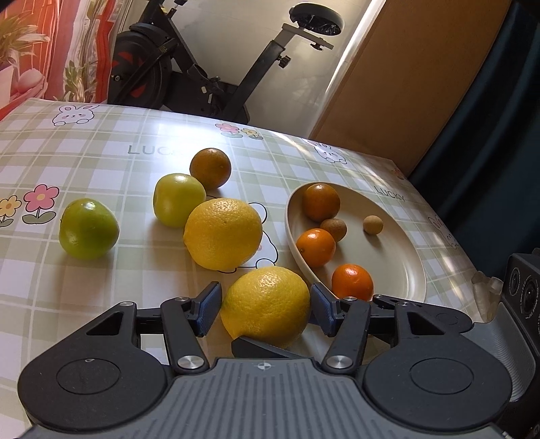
Q1. If you push the green checked cloth near <62, 153> toward the centre of the photo, on which side of it are you, right or left?
A1. left

Q2. Sorting detections by x ascending, would the green checked cloth near <62, 153> come before or after an object sitting exactly at the image centre?
A2. before

Q3. If each object's y is its pixel distance from the top edge of the image, which is farther from zero, the yellow lemon near <223, 229> or the exercise bike near <145, 79>?
A3. the yellow lemon

